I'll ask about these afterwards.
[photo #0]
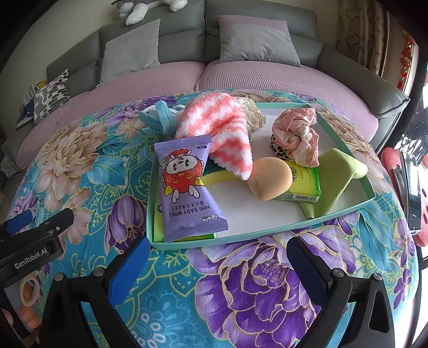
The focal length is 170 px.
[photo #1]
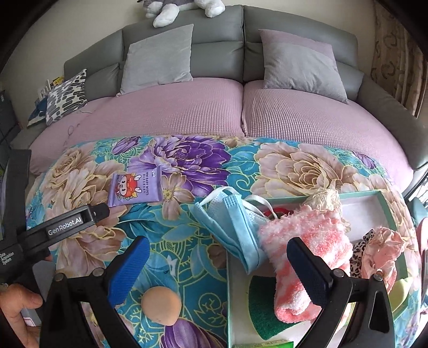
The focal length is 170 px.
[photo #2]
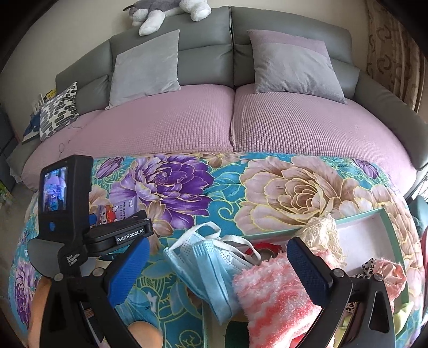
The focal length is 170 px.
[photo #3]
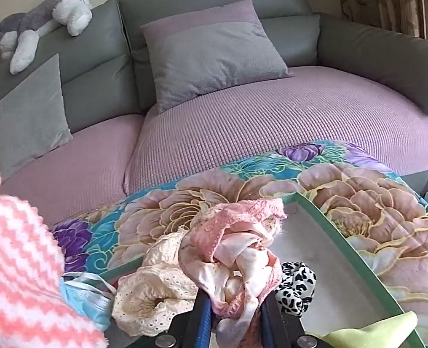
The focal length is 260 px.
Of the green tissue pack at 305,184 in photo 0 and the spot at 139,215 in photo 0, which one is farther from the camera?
The spot at 139,215 in photo 0.

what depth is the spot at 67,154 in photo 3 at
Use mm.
About 686 mm.

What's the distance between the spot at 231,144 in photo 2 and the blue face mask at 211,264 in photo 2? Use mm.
About 326 mm.

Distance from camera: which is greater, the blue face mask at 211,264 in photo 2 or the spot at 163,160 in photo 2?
The spot at 163,160 in photo 2.

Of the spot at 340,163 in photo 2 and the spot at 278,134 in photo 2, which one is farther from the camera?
The spot at 278,134 in photo 2.

